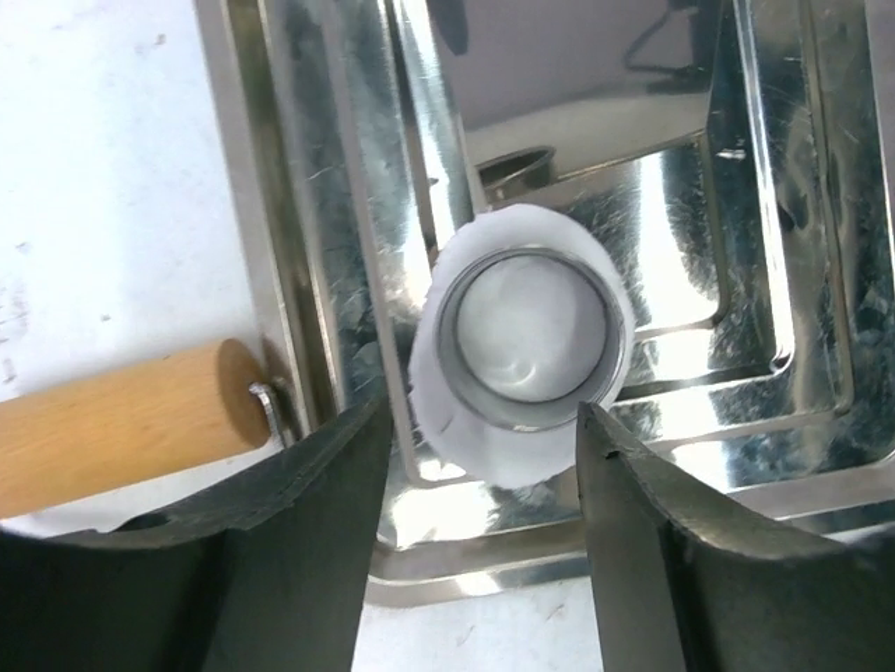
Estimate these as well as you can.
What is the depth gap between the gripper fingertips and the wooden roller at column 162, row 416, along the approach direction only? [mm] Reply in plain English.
21 millimetres or so.
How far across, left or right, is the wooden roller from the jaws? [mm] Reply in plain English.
Estimate: 104 millimetres left.
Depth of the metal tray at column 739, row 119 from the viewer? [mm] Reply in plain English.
Roughly 226 millimetres from the viewpoint.
